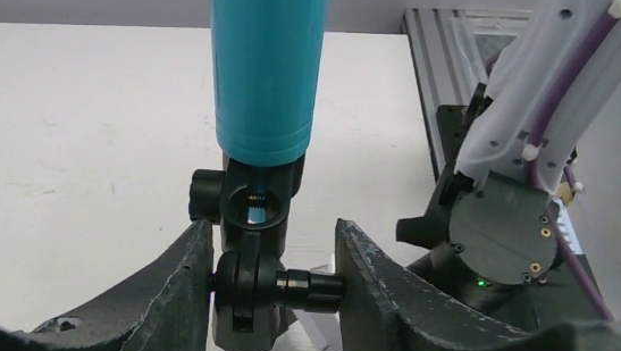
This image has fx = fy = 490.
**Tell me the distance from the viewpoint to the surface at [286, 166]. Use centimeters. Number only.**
13.8

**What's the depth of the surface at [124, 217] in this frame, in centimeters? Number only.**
49.3

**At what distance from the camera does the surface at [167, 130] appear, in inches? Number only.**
22.3

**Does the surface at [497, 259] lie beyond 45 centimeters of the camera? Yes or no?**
No

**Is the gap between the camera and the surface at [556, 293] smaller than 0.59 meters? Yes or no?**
Yes

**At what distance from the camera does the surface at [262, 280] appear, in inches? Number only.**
4.9

